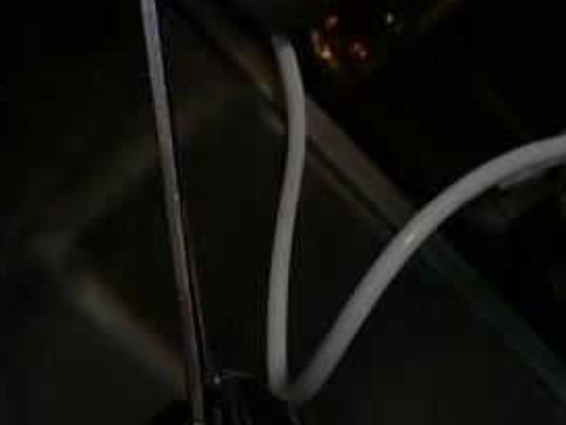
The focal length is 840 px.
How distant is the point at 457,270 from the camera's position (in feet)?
1.866

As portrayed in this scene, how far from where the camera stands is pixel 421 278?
560 mm

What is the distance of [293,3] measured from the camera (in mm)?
492

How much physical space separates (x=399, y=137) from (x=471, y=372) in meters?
0.165

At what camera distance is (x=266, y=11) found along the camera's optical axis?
1.613 feet

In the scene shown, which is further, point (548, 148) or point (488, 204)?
point (488, 204)

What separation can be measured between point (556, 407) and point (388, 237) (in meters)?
0.171

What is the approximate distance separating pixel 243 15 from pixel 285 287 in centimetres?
16.1

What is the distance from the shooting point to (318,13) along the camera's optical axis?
50.8 centimetres

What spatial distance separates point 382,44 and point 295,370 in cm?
22.2

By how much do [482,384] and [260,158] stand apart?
221mm

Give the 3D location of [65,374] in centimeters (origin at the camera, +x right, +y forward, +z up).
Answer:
(-13.6, 50.5, -10.1)

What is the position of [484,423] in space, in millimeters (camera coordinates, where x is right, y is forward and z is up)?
(138, 595, -147)

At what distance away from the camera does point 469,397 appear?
0.589 m

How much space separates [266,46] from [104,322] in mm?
204

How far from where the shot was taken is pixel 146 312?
1.809ft

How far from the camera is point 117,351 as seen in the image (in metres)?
0.541

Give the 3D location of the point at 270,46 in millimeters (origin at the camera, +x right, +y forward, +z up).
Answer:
(-9, 519, 100)

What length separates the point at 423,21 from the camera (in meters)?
0.544
